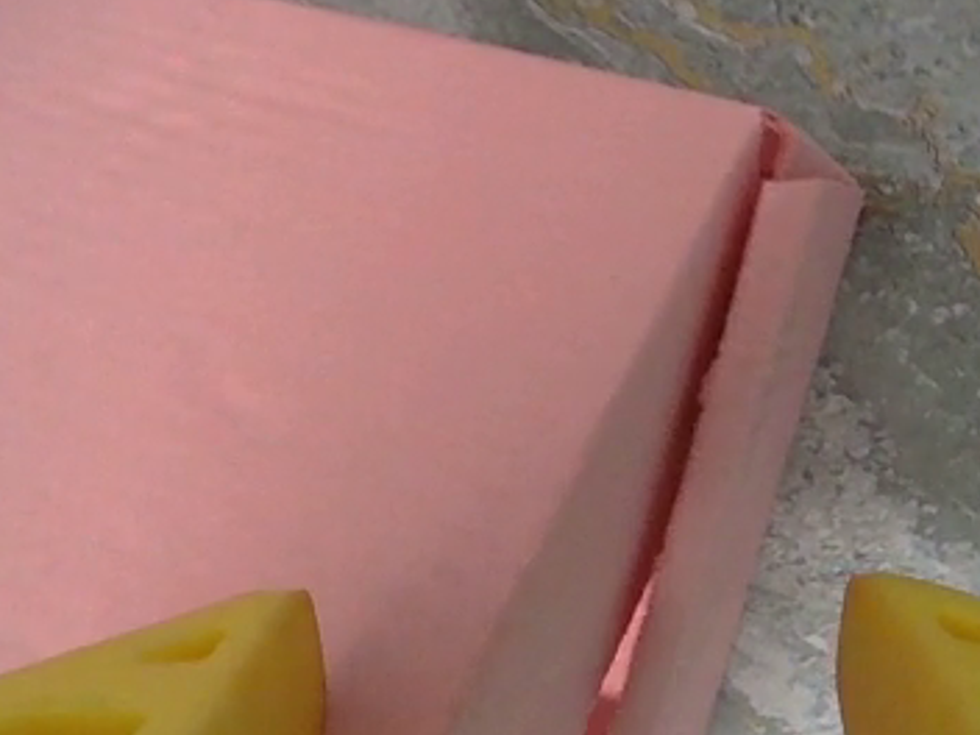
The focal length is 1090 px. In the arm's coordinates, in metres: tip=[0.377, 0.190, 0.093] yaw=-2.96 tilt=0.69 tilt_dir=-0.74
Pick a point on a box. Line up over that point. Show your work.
Box: pixel (235, 366)
Going straight down, the gripper lands at: (738, 543)
Error right in the image ≈ -0.048 m
Error up in the image ≈ 0.023 m
Image right, in the arm's axes = (cos(yaw), sin(yaw)) = (cos(-2.96), sin(-2.96)) = (-0.984, -0.181)
Image up, in the arm's axes = (-sin(yaw), cos(yaw)) = (0.181, -0.984)
Move = error right · image right + error up · image up = -0.048 · (-0.984, -0.181) + 0.023 · (0.181, -0.984) = (0.051, -0.014) m
Goal = tip + move = (0.377, 0.190) + (0.051, -0.014) = (0.428, 0.176) m
Distance to move = √(0.051² + (-0.014)²) = 0.053 m
Lined up before the move (within 0.02 m)? 0.053 ≥ 0.02, so no
